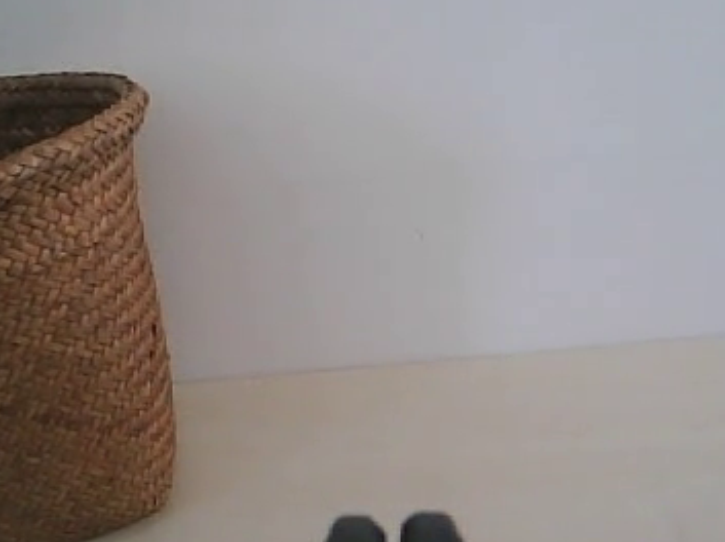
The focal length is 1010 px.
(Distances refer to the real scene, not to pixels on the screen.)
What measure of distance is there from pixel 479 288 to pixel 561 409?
0.111 metres

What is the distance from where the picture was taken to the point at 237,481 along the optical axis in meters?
0.647

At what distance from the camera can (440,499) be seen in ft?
1.969

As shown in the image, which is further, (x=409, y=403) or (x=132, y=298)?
(x=409, y=403)

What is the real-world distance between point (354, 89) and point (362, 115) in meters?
0.019

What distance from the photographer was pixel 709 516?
553 millimetres

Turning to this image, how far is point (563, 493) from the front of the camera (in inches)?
23.17

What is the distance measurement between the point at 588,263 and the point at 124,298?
0.330 m

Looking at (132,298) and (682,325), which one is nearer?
(132,298)

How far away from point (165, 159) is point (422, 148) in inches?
6.90

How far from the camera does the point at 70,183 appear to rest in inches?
20.68

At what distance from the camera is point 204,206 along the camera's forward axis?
71.6 centimetres

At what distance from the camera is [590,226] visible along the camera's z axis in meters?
0.708

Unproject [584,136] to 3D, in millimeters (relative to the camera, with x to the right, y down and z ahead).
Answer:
(149, -90, 679)

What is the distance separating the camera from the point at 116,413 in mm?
579

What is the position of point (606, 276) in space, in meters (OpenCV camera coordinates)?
(0.176, 0.004, 0.724)

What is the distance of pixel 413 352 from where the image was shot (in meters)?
0.761

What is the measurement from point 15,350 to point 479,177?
325 millimetres

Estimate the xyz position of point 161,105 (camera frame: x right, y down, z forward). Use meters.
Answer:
(-0.133, -0.109, 0.685)

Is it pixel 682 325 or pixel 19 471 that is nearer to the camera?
pixel 19 471

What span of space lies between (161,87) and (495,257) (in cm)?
25.7
